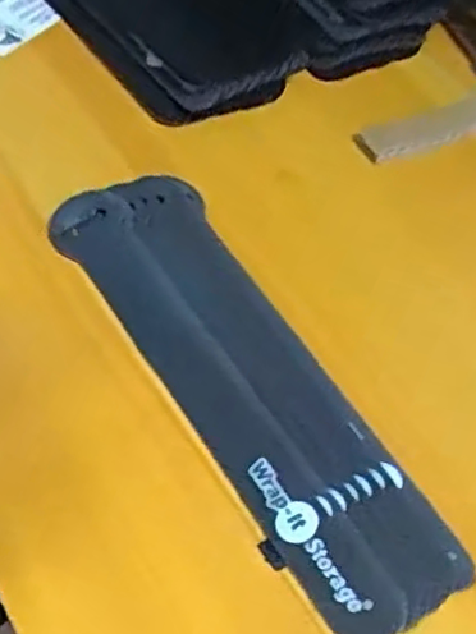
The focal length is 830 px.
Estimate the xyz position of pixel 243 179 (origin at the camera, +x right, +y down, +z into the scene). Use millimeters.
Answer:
(3, -59, 370)

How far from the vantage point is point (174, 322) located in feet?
0.99

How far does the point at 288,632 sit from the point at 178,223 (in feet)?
0.56

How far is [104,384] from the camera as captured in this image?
0.29 m

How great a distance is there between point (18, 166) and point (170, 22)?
274mm

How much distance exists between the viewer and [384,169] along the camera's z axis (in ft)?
1.25

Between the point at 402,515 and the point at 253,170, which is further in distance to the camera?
the point at 253,170

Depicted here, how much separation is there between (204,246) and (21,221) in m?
0.07

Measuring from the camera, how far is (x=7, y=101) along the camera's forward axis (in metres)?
0.39

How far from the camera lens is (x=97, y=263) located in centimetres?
32.3

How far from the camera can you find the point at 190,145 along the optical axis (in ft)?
1.26

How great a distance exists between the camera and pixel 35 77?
1.319 ft

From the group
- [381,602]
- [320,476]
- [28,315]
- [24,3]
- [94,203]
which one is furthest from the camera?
[24,3]

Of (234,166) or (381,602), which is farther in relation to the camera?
(234,166)

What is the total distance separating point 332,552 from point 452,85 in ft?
0.93

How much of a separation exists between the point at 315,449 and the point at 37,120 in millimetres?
205

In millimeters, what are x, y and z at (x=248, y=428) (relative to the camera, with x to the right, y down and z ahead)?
(4, 37, 275)

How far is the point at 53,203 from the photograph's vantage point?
0.34 metres

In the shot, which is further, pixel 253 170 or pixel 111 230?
pixel 253 170

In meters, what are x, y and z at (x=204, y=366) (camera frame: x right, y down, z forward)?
(-0.012, 0.017, 0.291)

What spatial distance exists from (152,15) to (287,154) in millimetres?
259

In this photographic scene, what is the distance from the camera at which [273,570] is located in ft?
0.81

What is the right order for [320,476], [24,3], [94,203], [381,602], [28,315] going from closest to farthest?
1. [381,602]
2. [320,476]
3. [28,315]
4. [94,203]
5. [24,3]
